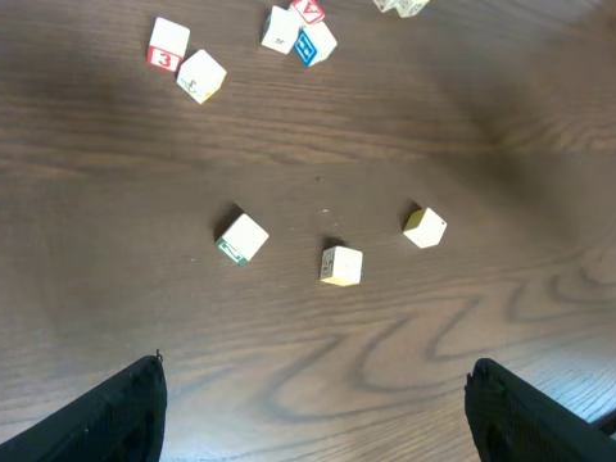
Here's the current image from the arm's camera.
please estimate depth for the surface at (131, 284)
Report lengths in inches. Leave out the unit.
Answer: 14
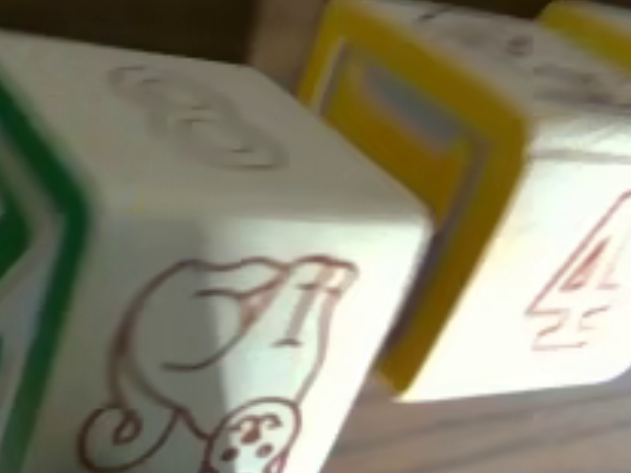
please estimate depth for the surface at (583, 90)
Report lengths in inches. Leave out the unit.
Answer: 4
